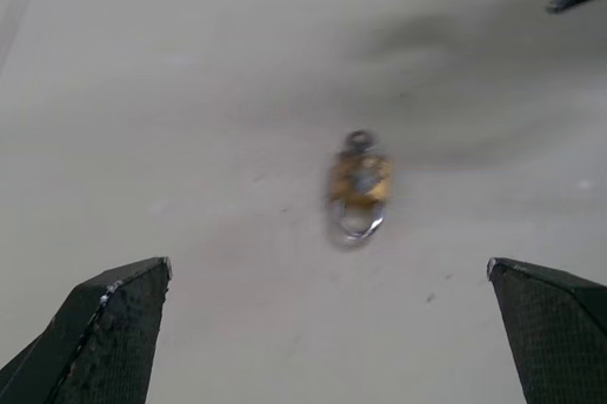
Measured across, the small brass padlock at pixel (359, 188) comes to 2.4cm.
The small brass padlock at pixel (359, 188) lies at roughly 19.2cm from the camera.
